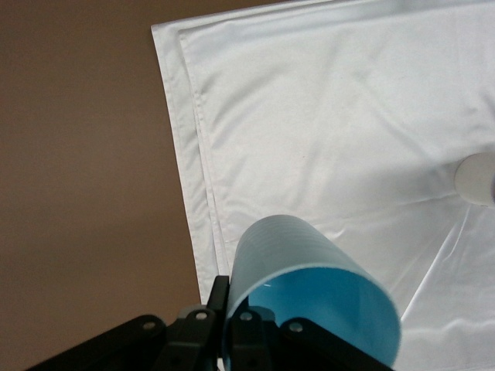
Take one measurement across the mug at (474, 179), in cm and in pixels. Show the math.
True span ≈ 8.2 cm
Endpoints: (474, 154), (474, 203)
Span in the image = 203 - 154 = 49 px
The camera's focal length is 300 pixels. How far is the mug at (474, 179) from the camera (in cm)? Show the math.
Distance = focal length × true span / span in the image = 300 × 8.2 / 49 = 50.2 cm
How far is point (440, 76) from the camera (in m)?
0.49
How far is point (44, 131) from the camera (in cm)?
49.7
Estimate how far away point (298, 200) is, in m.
0.52
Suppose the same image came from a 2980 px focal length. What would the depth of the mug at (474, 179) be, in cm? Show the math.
Distance = focal length × true span / span in the image = 2980 × 8.2 / 49 = 498.7 cm
